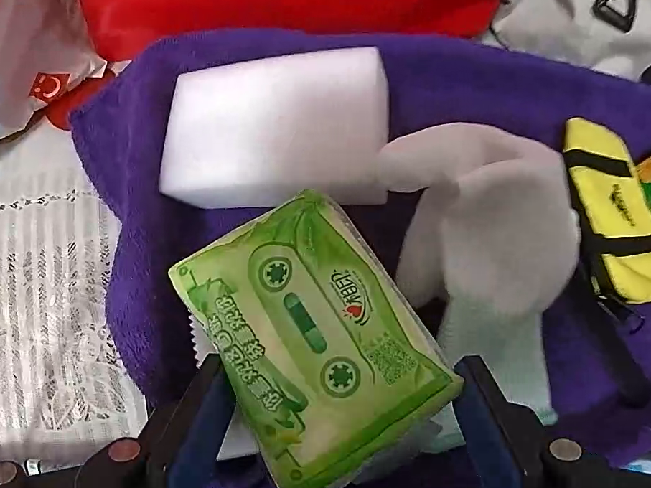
> Going from the bottom of the image toward the top, which do you get to later: the green tissue pack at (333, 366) or the yellow pouch?
The yellow pouch
> Suppose a depth sensor read the yellow pouch as exactly as far away as the green tissue pack, and the reading for the green tissue pack was accurate. Was the reading for the yellow pouch too low or too high?
Too low
> If the white foam block at (257, 133) were turned to face away from the yellow pouch, which way would it face in the image, left or right?
Left
> In the camera image, the yellow pouch is present on which side of the green tissue pack: right or left?
Right
> If fog creeps into the image from the top edge, which of the green tissue pack or the yellow pouch is swallowed first?
The yellow pouch
